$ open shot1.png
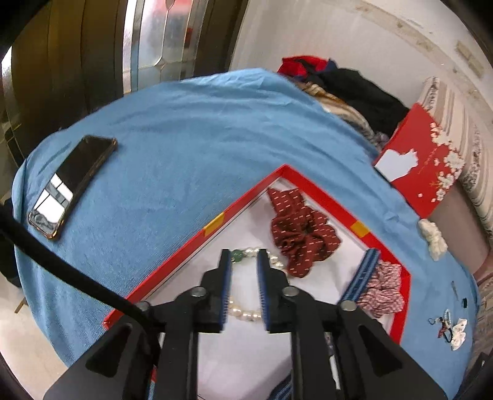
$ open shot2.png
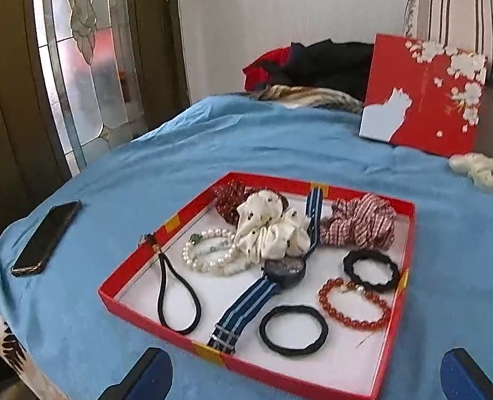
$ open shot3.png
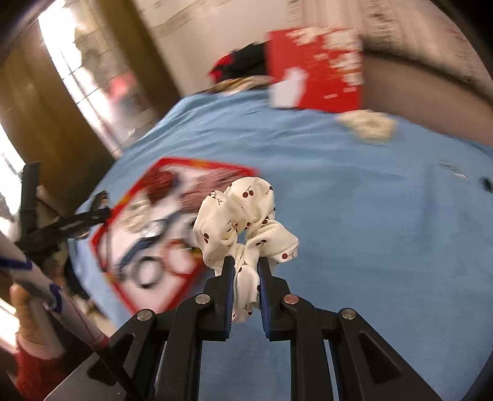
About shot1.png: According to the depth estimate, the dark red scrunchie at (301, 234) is eighteen centimetres from the camera.
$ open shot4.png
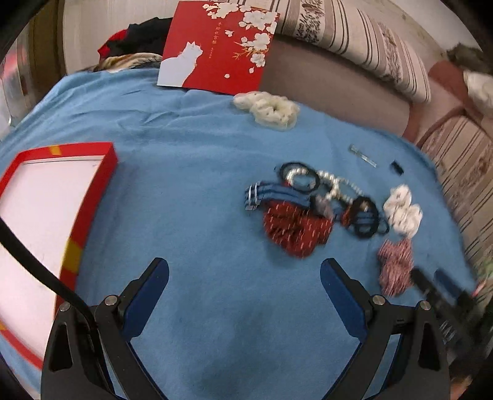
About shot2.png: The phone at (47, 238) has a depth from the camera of forty-three centimetres.
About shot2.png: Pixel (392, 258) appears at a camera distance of thirty-one centimetres.
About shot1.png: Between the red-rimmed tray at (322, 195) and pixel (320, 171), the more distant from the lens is pixel (320, 171).
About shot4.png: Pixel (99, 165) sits fifteen centimetres from the camera.
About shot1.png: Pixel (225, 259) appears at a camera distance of ten centimetres.
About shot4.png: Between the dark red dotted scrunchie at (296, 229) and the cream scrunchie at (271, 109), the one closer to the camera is the dark red dotted scrunchie.
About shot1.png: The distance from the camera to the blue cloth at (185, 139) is twenty-six centimetres.
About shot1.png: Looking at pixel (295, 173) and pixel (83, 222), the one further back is pixel (295, 173).
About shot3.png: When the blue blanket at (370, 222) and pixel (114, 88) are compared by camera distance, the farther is pixel (114, 88).
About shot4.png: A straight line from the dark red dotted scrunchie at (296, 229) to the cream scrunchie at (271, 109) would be twenty-four centimetres long.
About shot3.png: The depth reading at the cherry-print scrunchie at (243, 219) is thirteen centimetres.
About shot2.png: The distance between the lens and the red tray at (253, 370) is twenty-one centimetres.
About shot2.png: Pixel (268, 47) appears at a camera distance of one hundred ten centimetres.
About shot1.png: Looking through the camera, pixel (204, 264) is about sixteen centimetres away.
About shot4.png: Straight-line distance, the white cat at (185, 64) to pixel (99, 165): thirty-two centimetres.
